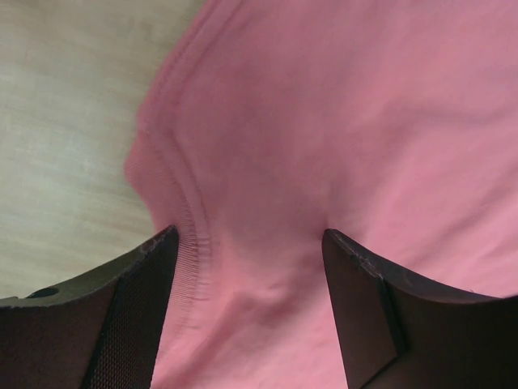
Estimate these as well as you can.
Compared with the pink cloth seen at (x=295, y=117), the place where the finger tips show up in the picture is lower.
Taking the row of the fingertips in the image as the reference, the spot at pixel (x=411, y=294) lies below it.
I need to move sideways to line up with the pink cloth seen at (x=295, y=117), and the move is 0.8 inches right.
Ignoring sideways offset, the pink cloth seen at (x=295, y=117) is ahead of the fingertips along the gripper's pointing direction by 1.5 inches.
